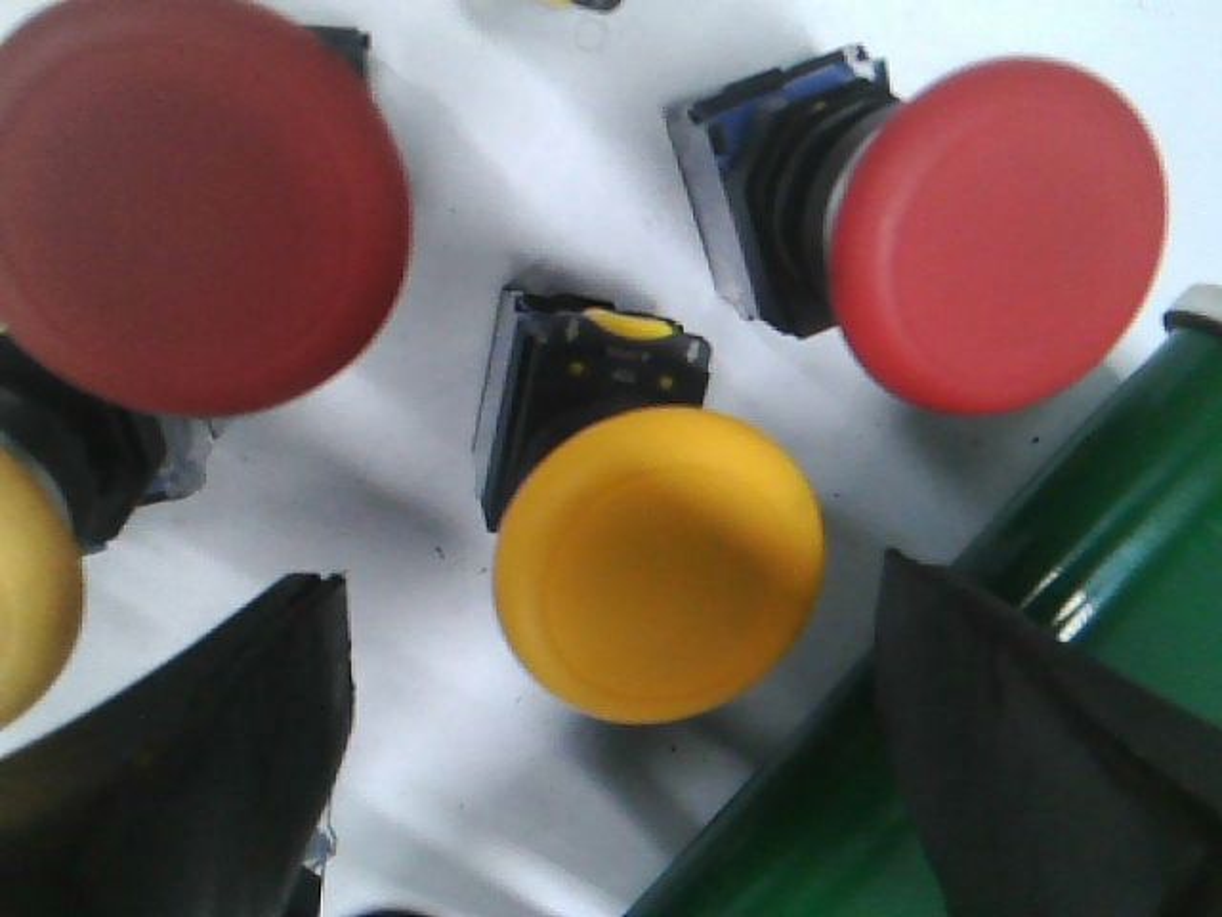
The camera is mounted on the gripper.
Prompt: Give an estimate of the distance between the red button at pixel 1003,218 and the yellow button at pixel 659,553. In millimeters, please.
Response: 51 mm

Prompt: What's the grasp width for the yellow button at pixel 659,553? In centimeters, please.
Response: 3.8 cm

